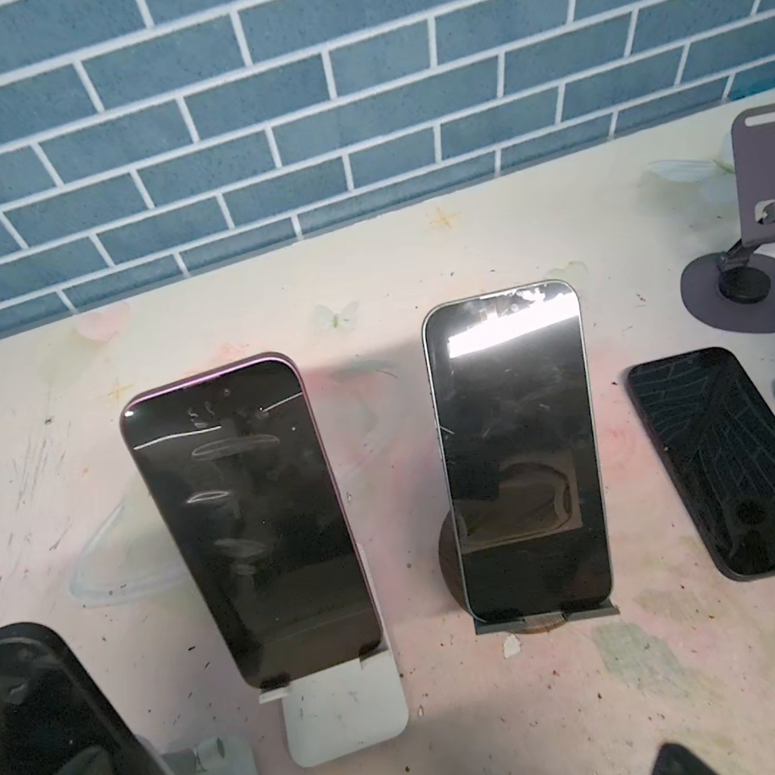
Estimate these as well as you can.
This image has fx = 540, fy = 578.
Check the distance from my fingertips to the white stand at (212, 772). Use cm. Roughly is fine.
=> 23 cm
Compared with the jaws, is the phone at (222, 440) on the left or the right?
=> left
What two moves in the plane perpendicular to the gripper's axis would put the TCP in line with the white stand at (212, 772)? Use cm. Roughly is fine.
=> left 9 cm / down 18 cm
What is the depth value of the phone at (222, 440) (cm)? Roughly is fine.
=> 21 cm
